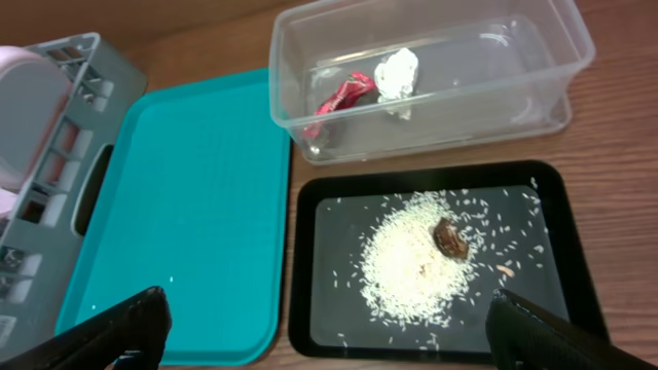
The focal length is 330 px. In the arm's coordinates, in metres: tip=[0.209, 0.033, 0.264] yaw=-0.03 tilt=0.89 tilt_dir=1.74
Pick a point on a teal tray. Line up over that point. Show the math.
Teal tray: pixel (186, 235)
Where the gripper would land: (390, 330)
Gap right in the picture ≈ -0.262 m
Gap up in the picture ≈ 0.116 m
Picture right, in the arm's axes = (cos(yaw), sin(yaw)) = (cos(-0.03), sin(-0.03)) = (1.000, -0.030)
Picture up, in the arm's axes = (-sin(yaw), cos(yaw)) = (0.030, 1.000)
Move = gap right × picture right + gap up × picture up = -0.262 × (1.000, -0.030) + 0.116 × (0.030, 1.000) = (-0.259, 0.124) m
Target = tip + move = (0.209, 0.033) + (-0.259, 0.124) = (-0.050, 0.157) m
Distance to move = √((-0.259)² + 0.124²) = 0.287 m
Lined up to begin with (within 0.02 m)? 0.287 ≥ 0.02, so no
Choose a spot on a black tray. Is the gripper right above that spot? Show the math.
Black tray: pixel (330, 311)
Where the gripper would land: (390, 330)
Gap right in the picture ≈ -0.063 m
Gap up in the picture ≈ 0.018 m
Picture right, in the arm's axes = (cos(yaw), sin(yaw)) = (cos(-0.03), sin(-0.03)) = (1.000, -0.030)
Picture up, in the arm's axes = (-sin(yaw), cos(yaw)) = (0.030, 1.000)
Move = gap right × picture right + gap up × picture up = -0.063 × (1.000, -0.030) + 0.018 × (0.030, 1.000) = (-0.062, 0.020) m
Target = tip + move = (0.209, 0.033) + (-0.062, 0.020) = (0.147, 0.053) m
Distance to move = √((-0.062)² + 0.020²) = 0.065 m
Lined up (within 0.02 m)? 0.065 ≥ 0.02, so no
